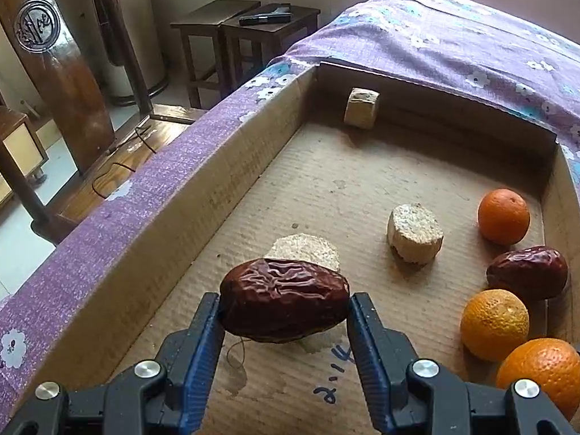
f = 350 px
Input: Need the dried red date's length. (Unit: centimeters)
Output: 4.2 centimetres
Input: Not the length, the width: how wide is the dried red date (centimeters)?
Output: 2.8 centimetres
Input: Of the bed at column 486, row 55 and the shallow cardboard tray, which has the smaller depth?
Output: the shallow cardboard tray
